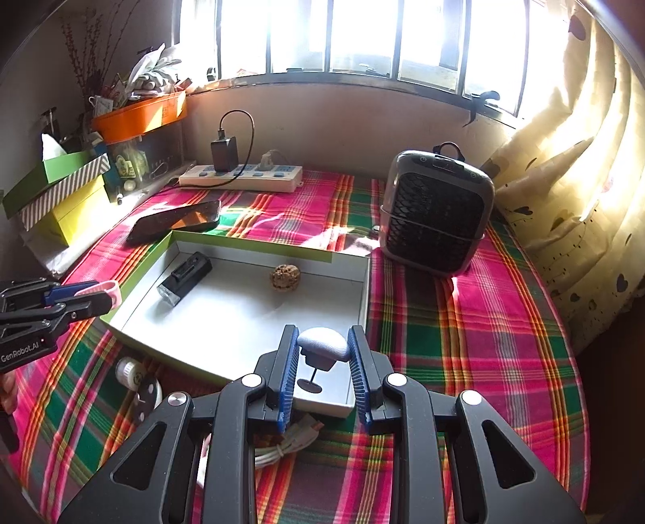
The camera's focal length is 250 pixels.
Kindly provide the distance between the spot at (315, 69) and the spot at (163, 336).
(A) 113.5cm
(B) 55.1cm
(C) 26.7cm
B

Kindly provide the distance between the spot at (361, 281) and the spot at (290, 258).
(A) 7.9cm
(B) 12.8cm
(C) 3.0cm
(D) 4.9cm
A

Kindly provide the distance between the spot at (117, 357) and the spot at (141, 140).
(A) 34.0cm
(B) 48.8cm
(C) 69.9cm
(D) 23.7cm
B

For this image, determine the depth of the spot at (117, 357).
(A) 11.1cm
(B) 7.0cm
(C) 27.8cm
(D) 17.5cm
D

